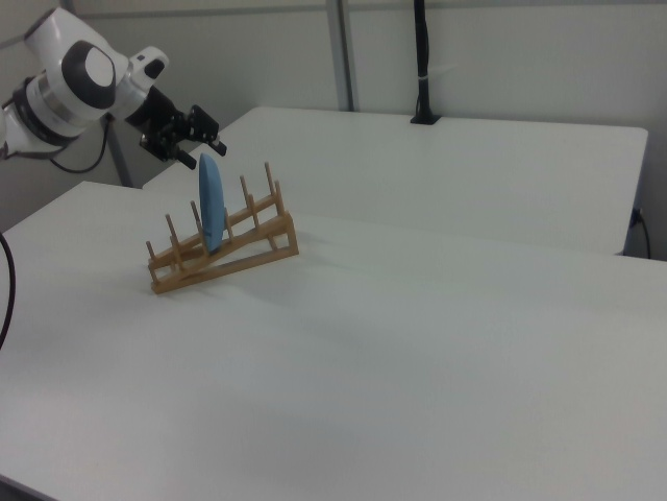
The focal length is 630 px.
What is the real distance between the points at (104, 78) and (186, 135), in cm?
20.3
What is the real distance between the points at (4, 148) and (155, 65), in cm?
27.4
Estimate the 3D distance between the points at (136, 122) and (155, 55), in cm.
11.3
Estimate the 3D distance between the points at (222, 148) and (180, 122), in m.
0.090
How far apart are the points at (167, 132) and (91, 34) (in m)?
0.202
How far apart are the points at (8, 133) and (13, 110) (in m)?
0.199
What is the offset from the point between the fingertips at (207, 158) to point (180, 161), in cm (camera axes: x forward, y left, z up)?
-0.3, 4.9, -0.6
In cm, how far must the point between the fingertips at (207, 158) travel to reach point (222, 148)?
5.0
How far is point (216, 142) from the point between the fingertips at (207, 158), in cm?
5.8
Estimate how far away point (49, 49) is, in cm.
89.4
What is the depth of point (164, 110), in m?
1.048
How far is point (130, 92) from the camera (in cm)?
99.7
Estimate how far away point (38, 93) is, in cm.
88.9
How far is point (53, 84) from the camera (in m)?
0.877
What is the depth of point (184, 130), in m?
1.090
